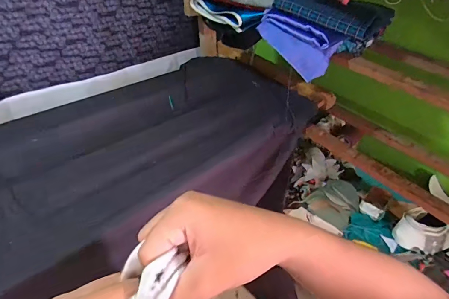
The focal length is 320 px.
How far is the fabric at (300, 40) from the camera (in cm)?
74.8
